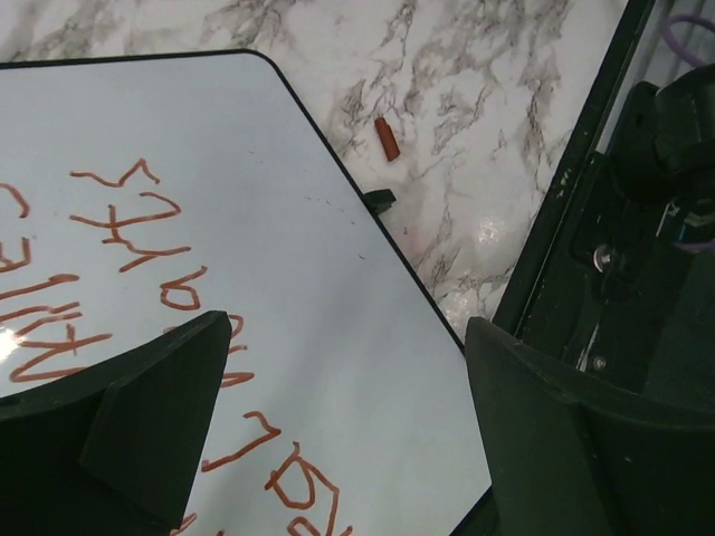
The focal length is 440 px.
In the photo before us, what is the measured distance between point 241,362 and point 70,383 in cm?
19.0

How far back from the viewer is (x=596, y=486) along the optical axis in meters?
0.065

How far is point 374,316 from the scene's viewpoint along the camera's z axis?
13.06 inches

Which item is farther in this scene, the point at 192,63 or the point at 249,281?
the point at 192,63

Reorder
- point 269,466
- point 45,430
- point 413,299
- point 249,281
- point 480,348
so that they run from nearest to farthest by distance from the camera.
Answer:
point 45,430, point 480,348, point 269,466, point 249,281, point 413,299

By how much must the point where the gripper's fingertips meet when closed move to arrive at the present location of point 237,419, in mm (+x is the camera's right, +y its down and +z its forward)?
(-66, 67, 107)

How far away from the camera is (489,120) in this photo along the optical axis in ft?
1.402

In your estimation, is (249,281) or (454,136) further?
(454,136)

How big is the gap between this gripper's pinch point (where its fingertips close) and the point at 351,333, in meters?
0.169

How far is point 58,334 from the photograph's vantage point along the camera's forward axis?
233 millimetres

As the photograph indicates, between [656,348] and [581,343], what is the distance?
72mm

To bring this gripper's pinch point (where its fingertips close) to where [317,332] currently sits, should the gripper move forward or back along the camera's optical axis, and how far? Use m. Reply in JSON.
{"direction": "forward", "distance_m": 0.155}

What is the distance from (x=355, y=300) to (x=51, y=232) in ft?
0.650

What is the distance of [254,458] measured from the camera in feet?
0.823

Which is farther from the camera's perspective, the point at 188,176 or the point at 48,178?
the point at 188,176

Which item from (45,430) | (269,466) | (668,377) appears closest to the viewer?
(45,430)

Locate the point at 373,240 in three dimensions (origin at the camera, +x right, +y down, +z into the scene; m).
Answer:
(0.011, -0.027, 0.364)

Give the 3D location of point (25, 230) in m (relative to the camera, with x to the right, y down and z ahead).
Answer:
(-0.192, -0.024, 0.248)

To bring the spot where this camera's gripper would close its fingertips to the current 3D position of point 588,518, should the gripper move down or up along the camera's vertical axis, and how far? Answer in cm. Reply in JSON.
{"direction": "down", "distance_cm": 2.1}

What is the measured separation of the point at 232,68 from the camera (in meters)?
0.375

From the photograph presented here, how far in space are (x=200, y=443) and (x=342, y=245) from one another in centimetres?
23.4

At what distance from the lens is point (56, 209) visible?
0.853 ft

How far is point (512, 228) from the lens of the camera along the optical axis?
413 millimetres

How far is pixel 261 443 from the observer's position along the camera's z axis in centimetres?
25.6

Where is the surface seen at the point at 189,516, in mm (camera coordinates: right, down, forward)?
(-89, 126, 225)

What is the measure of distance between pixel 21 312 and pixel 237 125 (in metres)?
0.202
